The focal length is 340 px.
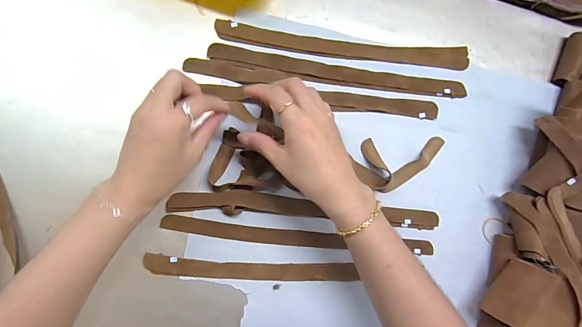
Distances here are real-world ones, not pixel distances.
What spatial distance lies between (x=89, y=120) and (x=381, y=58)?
0.358 m

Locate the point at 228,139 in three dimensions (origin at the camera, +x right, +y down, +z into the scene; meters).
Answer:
(-0.074, -0.028, 0.391)

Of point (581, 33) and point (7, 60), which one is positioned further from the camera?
point (581, 33)

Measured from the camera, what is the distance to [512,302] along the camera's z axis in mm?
378

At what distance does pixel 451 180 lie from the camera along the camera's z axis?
0.433 meters

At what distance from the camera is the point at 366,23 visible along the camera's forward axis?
0.436 m

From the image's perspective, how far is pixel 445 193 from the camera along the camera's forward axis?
429 millimetres

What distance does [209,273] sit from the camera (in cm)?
37.1

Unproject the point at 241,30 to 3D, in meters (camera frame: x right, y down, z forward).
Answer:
(-0.061, -0.160, 0.406)

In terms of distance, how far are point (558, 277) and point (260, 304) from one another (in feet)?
1.097

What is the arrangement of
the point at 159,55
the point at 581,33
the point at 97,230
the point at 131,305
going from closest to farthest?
the point at 97,230 < the point at 131,305 < the point at 159,55 < the point at 581,33

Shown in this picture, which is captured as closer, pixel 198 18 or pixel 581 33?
pixel 198 18

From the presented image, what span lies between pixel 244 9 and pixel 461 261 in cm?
40.6

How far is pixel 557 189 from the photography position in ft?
1.335

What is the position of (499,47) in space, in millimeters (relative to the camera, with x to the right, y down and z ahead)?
(273, -152, 461)

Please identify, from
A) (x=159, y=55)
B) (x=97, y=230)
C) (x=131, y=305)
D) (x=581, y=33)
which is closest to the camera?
(x=97, y=230)

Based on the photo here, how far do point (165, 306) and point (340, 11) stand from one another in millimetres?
411

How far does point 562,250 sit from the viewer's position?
402 millimetres

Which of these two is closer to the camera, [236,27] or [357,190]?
[357,190]

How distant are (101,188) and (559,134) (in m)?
0.497

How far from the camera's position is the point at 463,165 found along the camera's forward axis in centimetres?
43.6

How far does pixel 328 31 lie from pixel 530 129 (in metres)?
0.289

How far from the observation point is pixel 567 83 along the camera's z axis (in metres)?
0.459
